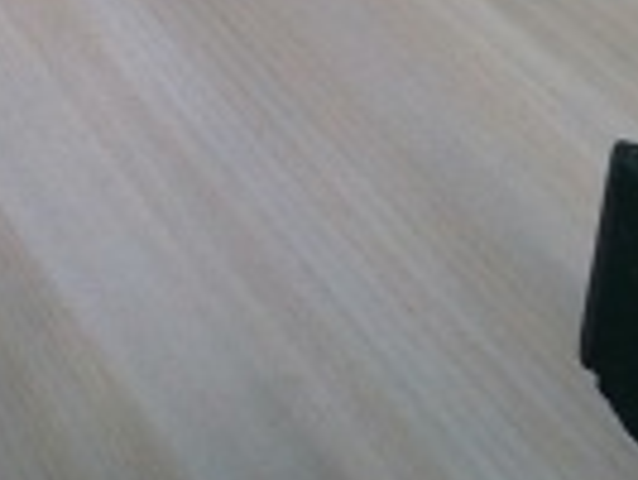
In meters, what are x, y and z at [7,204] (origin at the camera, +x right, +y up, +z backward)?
(-0.046, 0.005, -0.150)

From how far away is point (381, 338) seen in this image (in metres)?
0.151

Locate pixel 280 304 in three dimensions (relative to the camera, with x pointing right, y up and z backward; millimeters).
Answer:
(-6, -9, -151)

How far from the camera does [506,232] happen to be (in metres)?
0.163

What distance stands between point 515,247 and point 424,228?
13 millimetres

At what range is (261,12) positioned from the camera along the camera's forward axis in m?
0.175

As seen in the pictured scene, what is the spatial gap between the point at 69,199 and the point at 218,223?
2.2cm

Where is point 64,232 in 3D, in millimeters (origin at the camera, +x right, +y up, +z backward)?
(-37, 1, -150)

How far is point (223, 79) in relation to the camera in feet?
0.550

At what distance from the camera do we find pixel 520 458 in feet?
0.481

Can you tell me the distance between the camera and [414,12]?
0.181 m

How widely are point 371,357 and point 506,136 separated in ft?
0.147

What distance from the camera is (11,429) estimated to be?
13.5cm

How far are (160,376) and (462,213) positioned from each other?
2.06 inches

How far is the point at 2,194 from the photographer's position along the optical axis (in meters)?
0.151

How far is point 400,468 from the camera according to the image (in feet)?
0.469
